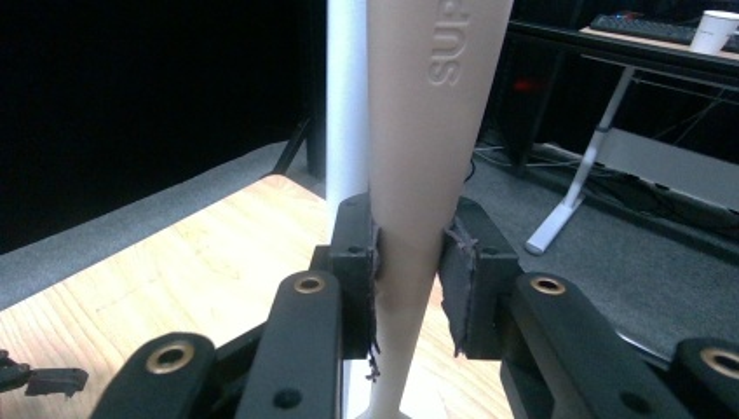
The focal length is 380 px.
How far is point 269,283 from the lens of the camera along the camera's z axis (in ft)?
1.605

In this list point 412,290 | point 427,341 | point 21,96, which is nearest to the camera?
point 412,290

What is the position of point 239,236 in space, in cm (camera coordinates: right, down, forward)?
(-19.0, 4.0, 55.6)

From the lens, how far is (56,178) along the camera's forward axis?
1.159 m

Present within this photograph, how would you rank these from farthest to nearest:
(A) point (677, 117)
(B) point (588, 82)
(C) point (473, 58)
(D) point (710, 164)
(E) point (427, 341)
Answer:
(B) point (588, 82)
(A) point (677, 117)
(D) point (710, 164)
(E) point (427, 341)
(C) point (473, 58)

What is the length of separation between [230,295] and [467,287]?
0.449 meters

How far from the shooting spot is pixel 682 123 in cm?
131.8

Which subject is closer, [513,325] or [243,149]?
[513,325]

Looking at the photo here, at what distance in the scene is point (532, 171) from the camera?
5.651 feet

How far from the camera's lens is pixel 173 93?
1303 mm

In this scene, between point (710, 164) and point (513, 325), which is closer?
point (513, 325)

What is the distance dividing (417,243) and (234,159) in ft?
5.411

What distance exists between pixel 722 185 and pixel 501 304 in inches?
60.82

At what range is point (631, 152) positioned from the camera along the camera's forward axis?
1.287 m

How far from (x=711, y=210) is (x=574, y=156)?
1.831 ft

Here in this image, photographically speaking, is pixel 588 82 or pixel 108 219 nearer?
pixel 108 219

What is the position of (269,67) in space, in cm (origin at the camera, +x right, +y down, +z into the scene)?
(-40.4, -57.5, 153.5)

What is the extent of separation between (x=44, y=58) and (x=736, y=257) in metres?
2.268

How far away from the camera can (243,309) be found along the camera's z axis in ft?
1.496

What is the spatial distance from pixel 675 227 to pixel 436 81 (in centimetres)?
181.2

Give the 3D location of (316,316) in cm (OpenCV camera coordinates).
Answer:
(-0.9, 1.8, 6.2)

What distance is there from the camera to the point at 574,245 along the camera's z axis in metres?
1.352

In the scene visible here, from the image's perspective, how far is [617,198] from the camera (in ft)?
5.184
